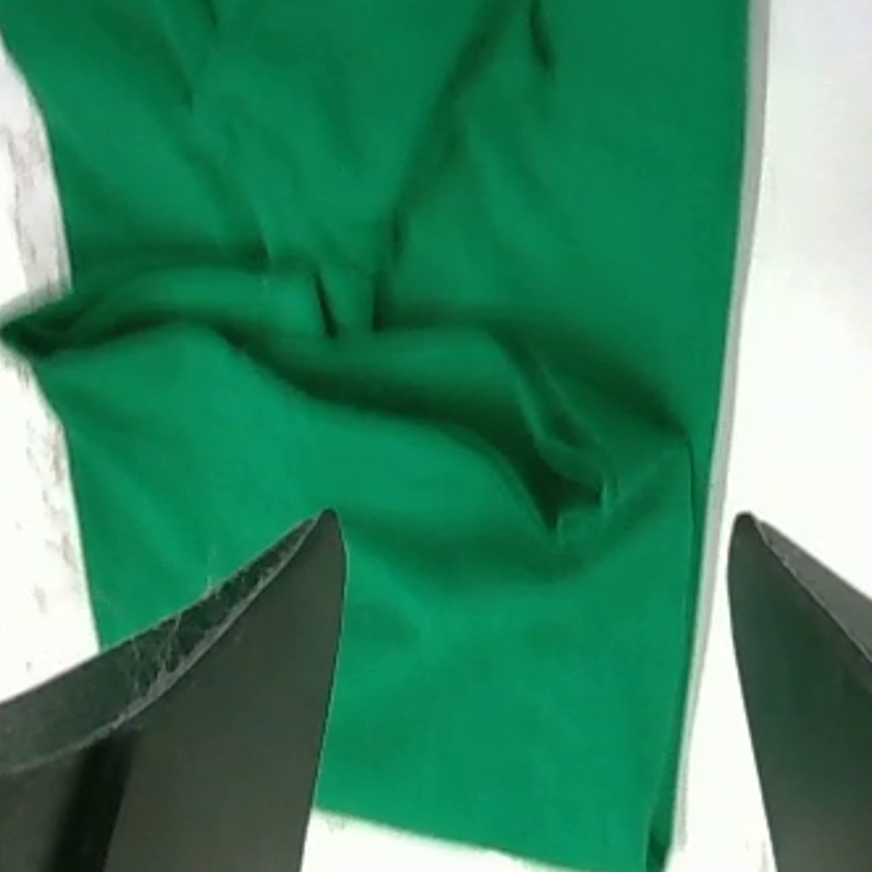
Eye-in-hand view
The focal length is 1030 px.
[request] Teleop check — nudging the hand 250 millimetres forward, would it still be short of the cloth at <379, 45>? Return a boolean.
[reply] False
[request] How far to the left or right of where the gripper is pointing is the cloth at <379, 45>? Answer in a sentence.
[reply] It's 36 millimetres to the left.
